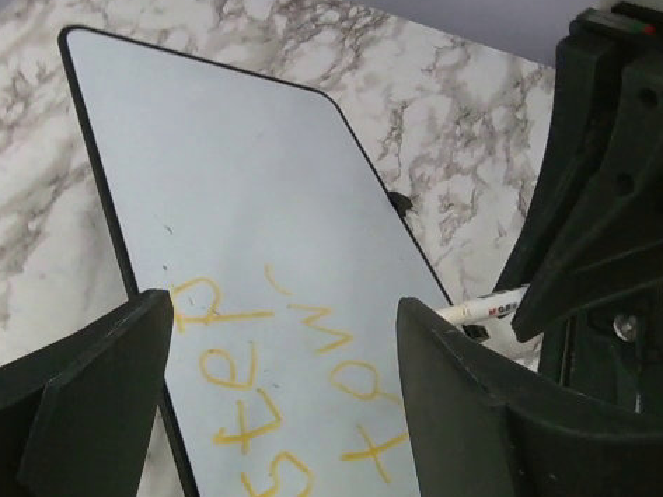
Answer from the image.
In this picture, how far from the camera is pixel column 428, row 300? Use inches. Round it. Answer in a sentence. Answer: In camera coordinates, pixel column 428, row 300 has a depth of 19in.
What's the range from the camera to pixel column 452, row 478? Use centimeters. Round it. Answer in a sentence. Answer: In camera coordinates, pixel column 452, row 478 has a depth of 10cm.
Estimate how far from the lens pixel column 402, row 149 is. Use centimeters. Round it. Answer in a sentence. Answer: The depth of pixel column 402, row 149 is 63cm.
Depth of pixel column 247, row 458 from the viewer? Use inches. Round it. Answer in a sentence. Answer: From the viewpoint of this photo, pixel column 247, row 458 is 11in away.
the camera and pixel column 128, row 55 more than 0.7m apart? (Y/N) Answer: N
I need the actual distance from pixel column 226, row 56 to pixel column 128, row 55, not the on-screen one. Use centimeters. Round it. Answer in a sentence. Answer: The distance separating pixel column 226, row 56 and pixel column 128, row 55 is roughly 25cm.
